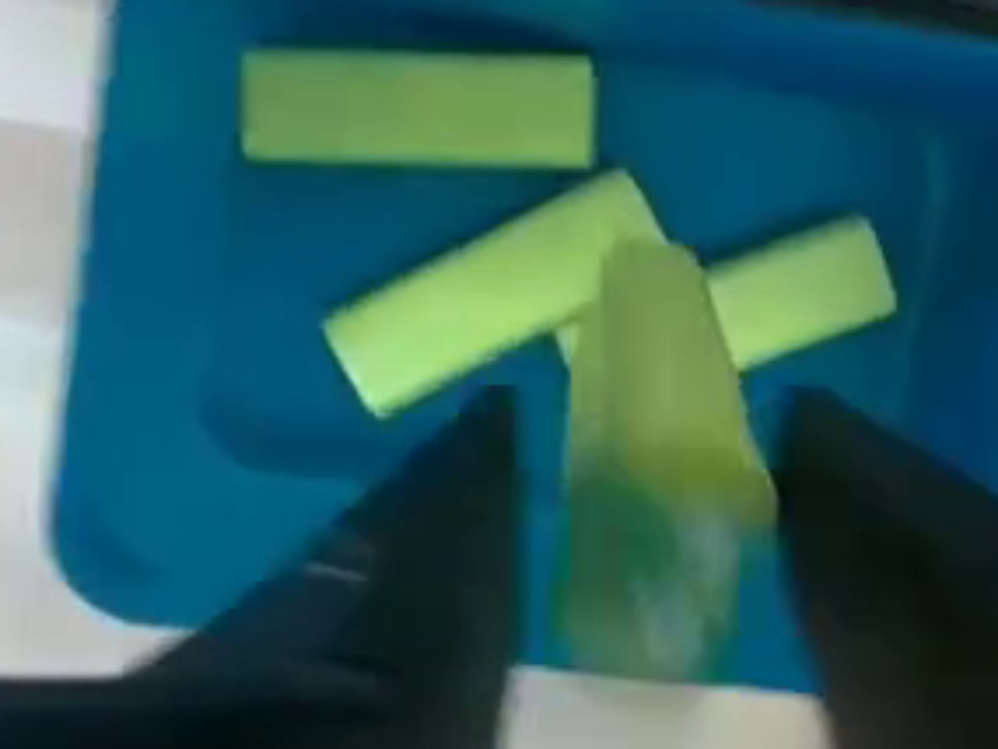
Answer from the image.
[request] How long is it, the yellow-green block @ <341, 103>?
[reply] Approx. 7.6 cm.
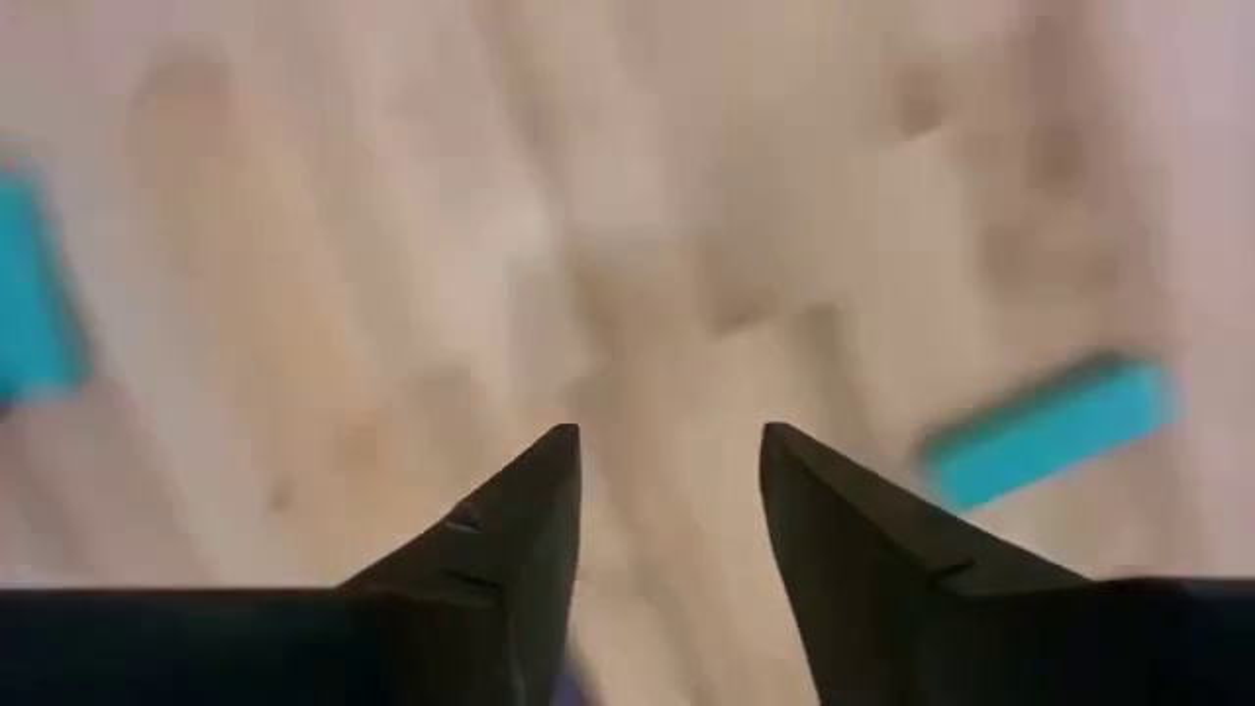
[request] How long is it, the cyan block @ <1095, 410>?
[reply] Approx. 8.9 cm.
